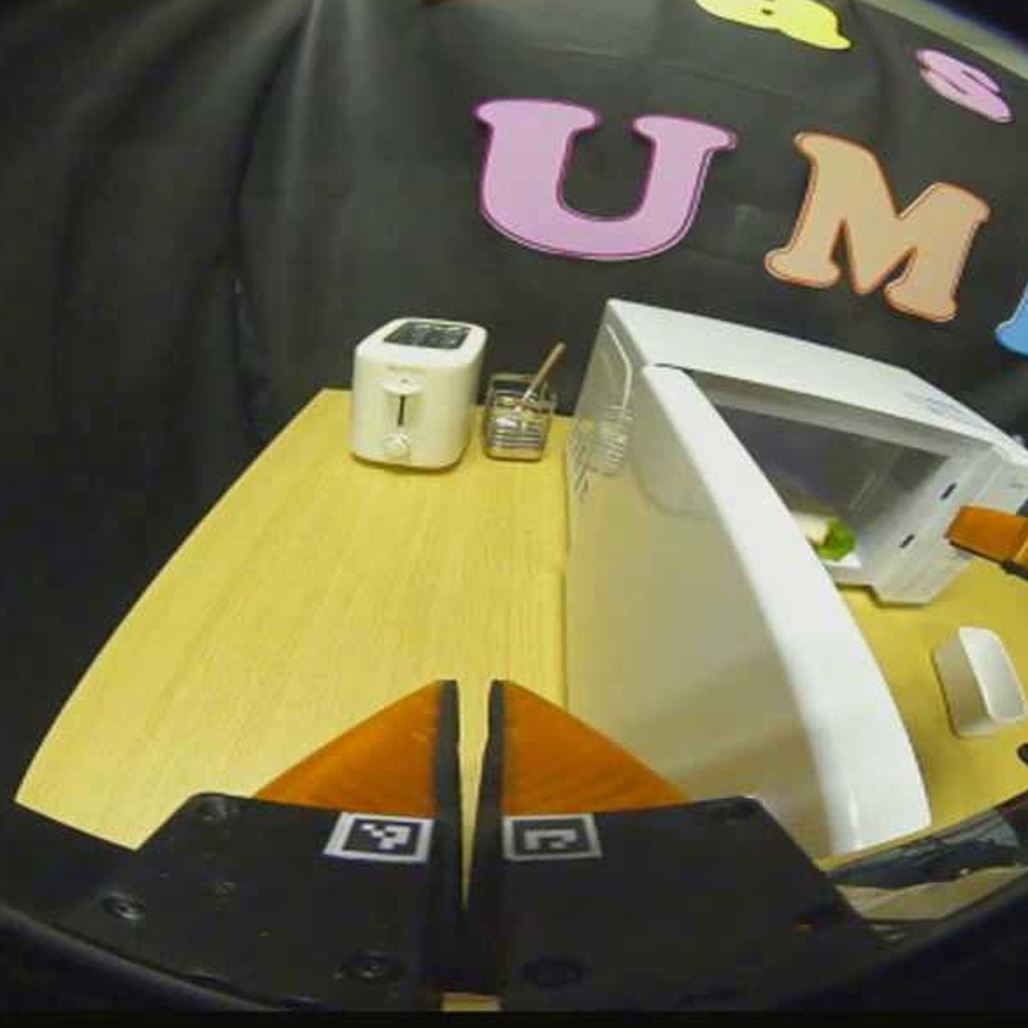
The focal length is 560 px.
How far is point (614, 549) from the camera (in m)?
0.346
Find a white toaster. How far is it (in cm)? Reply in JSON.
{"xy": [416, 367], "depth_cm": 57.2}
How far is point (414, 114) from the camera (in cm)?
59.6
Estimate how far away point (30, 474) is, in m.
0.432
